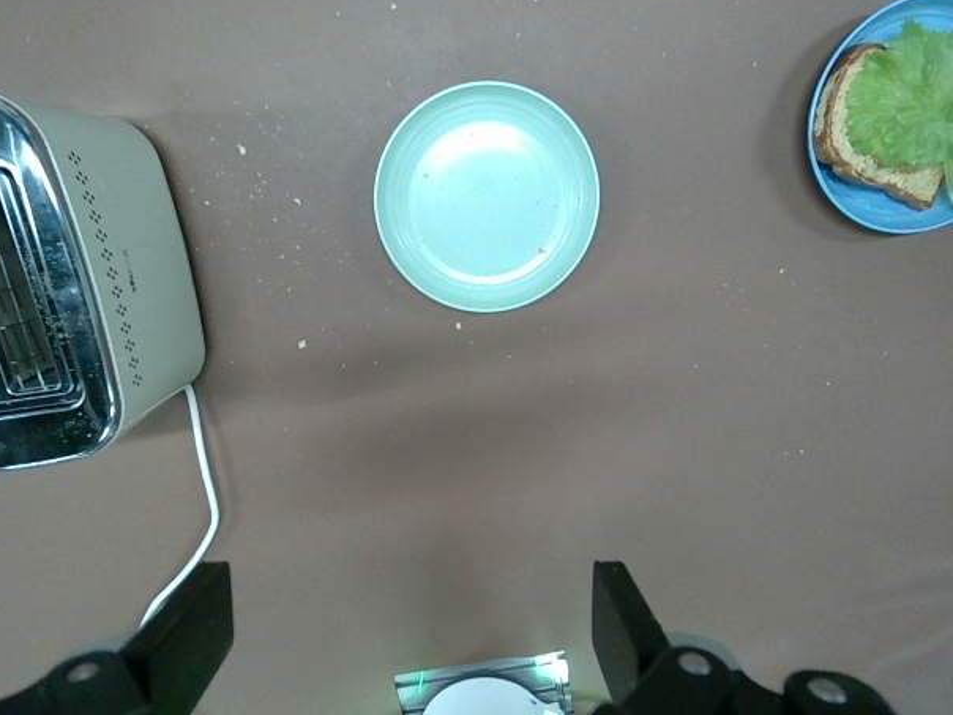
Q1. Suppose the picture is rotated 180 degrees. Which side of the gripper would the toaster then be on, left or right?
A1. right

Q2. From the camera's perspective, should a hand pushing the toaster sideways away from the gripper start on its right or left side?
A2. right

